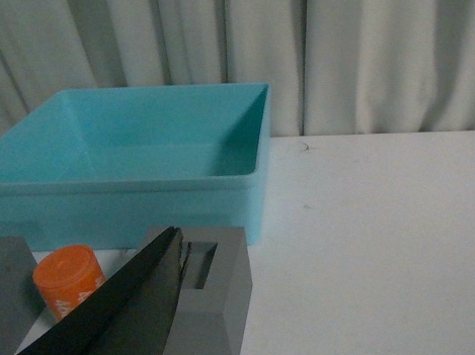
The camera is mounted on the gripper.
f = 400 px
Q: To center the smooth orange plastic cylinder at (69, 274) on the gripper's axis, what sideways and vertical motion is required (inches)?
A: 7.5 inches left; 7.3 inches down.
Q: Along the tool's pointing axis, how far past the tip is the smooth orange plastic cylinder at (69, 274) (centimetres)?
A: Roughly 14.7 centimetres.
